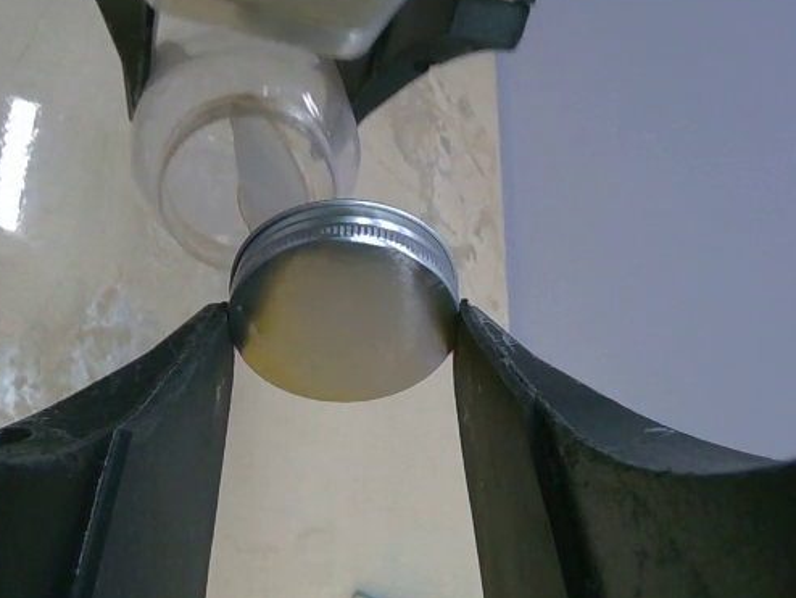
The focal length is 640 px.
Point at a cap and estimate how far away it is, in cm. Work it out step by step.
Position in the image: (342, 315)
Endpoints: (229, 300), (460, 300)
Size in the image = 460 - 229 = 231 px
Physical size ≈ 5.1 cm
Depth = focal length × physical size / size in the image = 640 × 5.1 / 231 = 14.1 cm
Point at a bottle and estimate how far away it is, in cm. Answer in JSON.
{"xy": [224, 171], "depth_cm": 17.2}
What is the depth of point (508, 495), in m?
0.10
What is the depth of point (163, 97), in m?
0.18
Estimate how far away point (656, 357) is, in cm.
58.4
